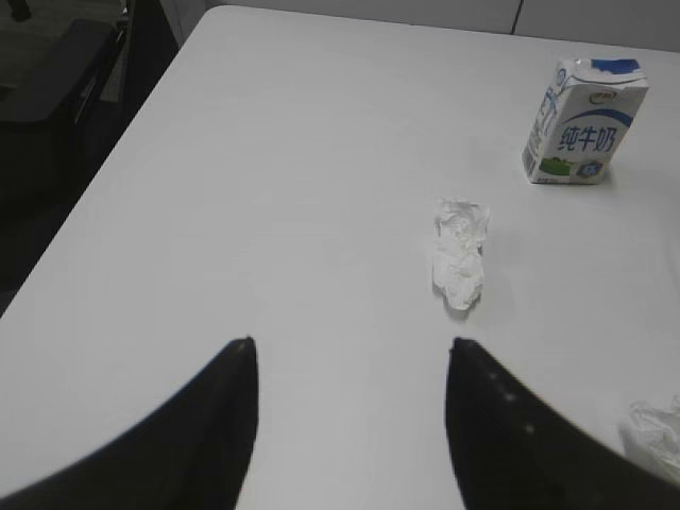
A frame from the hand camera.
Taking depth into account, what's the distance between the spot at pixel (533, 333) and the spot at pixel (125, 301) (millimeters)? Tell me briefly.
approx 293 mm

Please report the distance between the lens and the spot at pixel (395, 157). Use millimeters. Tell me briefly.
485 mm or so.

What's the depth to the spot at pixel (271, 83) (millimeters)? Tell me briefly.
Roughly 554 mm.

